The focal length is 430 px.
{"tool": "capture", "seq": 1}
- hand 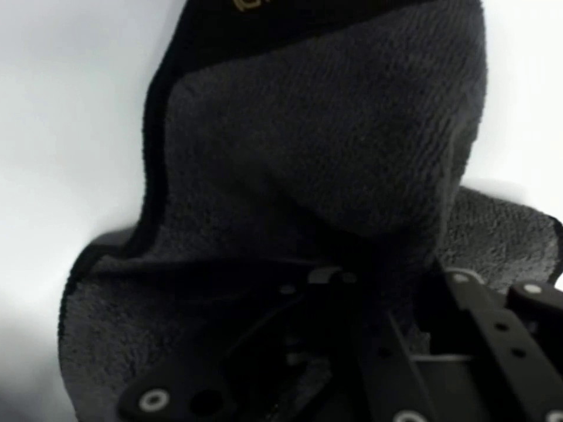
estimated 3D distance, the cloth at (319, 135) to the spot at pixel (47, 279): 0.112 meters
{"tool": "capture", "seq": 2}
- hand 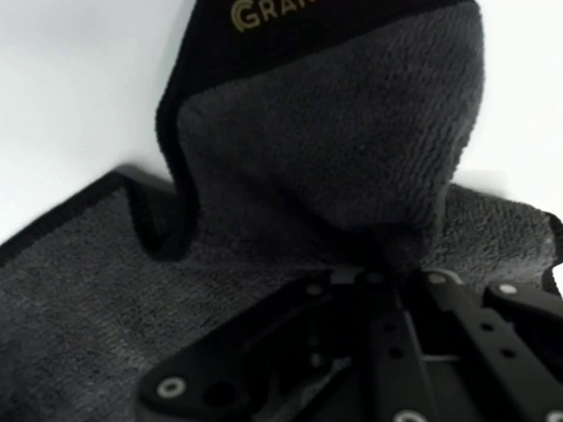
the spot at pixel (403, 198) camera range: 0.135 meters
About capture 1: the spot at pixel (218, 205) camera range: 0.148 meters
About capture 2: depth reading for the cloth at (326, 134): 0.145 meters
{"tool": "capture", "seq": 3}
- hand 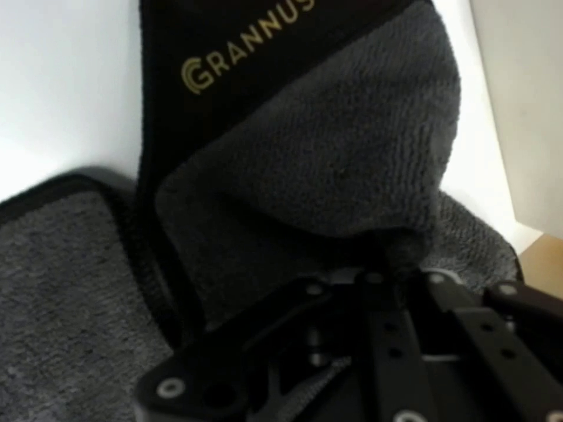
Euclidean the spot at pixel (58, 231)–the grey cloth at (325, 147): 0.090 meters
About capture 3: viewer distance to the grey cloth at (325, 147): 0.134 meters
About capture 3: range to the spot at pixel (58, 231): 0.142 meters
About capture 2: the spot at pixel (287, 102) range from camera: 0.149 meters
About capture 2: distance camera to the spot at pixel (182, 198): 0.154 meters
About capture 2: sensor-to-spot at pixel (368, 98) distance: 0.140 meters
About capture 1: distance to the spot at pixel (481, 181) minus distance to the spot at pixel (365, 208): 0.049 meters
